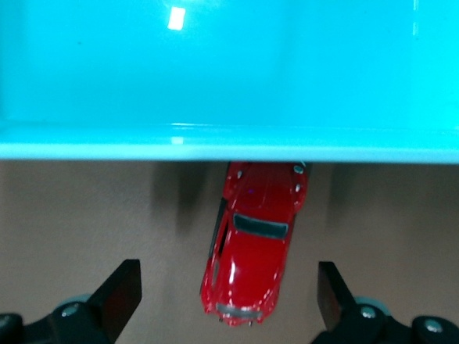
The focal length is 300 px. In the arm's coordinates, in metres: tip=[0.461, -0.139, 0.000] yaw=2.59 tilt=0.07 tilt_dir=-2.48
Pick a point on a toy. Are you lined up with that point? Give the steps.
Toy: at (252, 250)
Going straight down, the gripper lands at: (232, 267)
Error right in the image ≈ 0.010 m
Error up in the image ≈ 0.017 m
Image right, in the arm's axes = (cos(yaw), sin(yaw)) = (cos(2.59), sin(2.59)) = (-0.852, 0.524)
Image up, in the arm's axes = (-sin(yaw), cos(yaw)) = (-0.524, -0.852)
Move = error right × image right + error up × image up = 0.010 × (-0.852, 0.524) + 0.017 × (-0.524, -0.852) = (-0.017, -0.009) m
Target = tip + move = (0.461, -0.139) + (-0.017, -0.009) = (0.444, -0.148) m
Distance to move = √((-0.017)² + (-0.009)²) = 0.019 m
Lined up (within 0.02 m)? 0.019 < 0.02, so yes
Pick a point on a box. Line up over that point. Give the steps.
Box: at (250, 62)
Going straight down, the gripper lands at: (232, 267)
Error right in the image ≈ 0.011 m
Error up in the image ≈ 0.112 m
Image right, in the arm's axes = (cos(yaw), sin(yaw)) = (cos(2.59), sin(2.59)) = (-0.852, 0.524)
Image up, in the arm's axes = (-sin(yaw), cos(yaw)) = (-0.524, -0.852)
Move = error right × image right + error up × image up = 0.011 × (-0.852, 0.524) + 0.112 × (-0.524, -0.852) = (-0.068, -0.090) m
Target = tip + move = (0.461, -0.139) + (-0.068, -0.090) = (0.393, -0.229) m
Distance to move = √((-0.068)² + (-0.090)²) = 0.113 m
Already lined up (within 0.02 m)? 0.113 ≥ 0.02, so no
